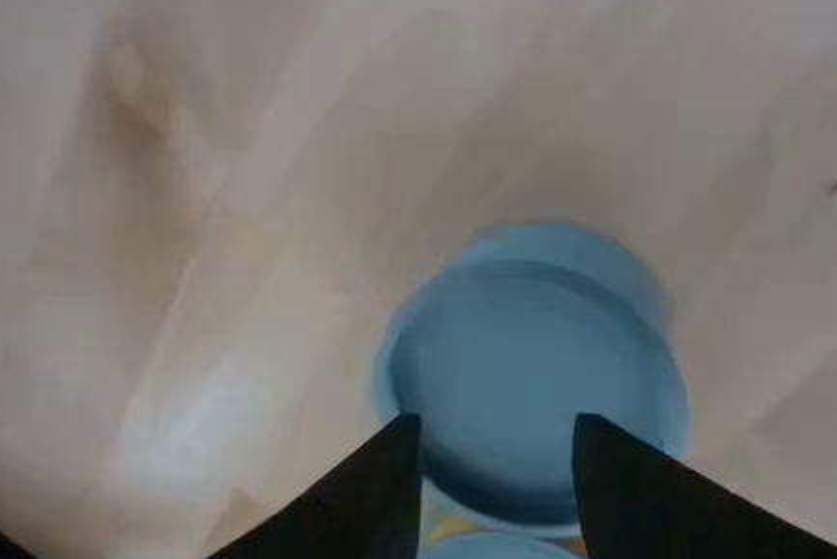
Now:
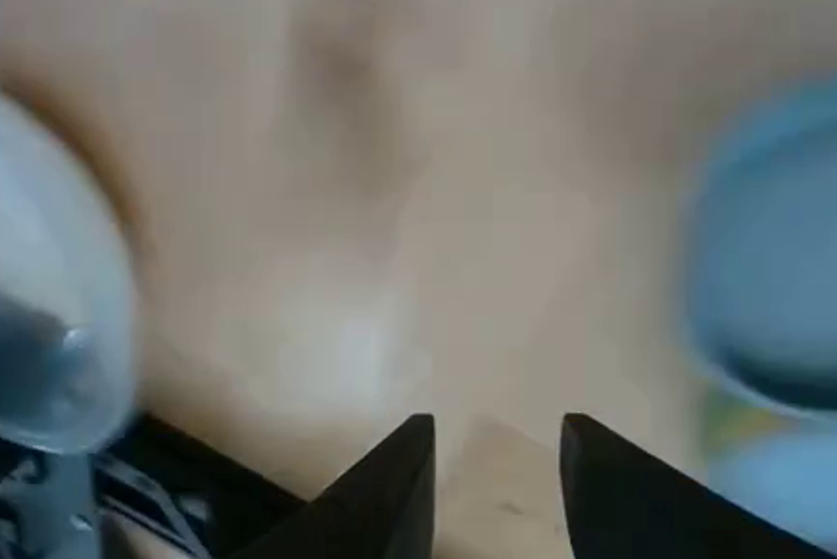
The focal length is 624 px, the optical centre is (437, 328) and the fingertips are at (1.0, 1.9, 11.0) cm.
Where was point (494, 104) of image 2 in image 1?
[269, 190]
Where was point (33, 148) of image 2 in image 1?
out of view
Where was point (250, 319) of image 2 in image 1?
[12, 356]
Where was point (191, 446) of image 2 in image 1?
out of view
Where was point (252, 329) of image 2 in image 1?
[12, 366]
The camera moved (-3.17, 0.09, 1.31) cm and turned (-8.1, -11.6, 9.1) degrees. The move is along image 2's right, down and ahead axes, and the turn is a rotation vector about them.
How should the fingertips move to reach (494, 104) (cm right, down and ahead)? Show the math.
Match in image 1: (269, 190)
Lens distortion: small
Without the rotation = (269, 190) rotated by (8.1, 11.6, -9.1) degrees = (368, 120)
Shift in x = 368 - 494 = -126 px
Pixels from centre = 368 - 437 = -69 px
Depth = (focal length × move right - pixels from centre × move ahead) / shift = (624 × (-3.17) - (-69) × 1.31) / (-126) = (-1978.08 - (-90.39)) / (-126) = -1887.69 / (-126) = 15.0 cm
Right of the camera = (x - centre x) × depth / focal length = (494 - 437) × 15.0 / 624 = 1.4 cm
Down from the camera = (y - centre y) × depth / focal length = (104 - 328) × 15.0 / 624 = -5.4 cm
Offset = (right, down, depth) - fingertips = (1.4, -5.4, 15.0) - (1.0, 1.9, 11.0) = (0.4, -7.3, 4.0) cm
Between the fingers? no
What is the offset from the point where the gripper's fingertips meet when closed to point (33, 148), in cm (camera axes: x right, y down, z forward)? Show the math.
Match in image 1: out of view, so can't triangulate
Depth ≈ 17.6 cm
Right of the camera ≈ -11.6 cm
Down from the camera ≈ -5.1 cm
Offset = (right, down, depth) - fingertips = (-11.6, -5.1, 17.6) - (1.0, 1.9, 11.0) = (-12.6, -7.0, 6.6) cm
Between the fingers? no
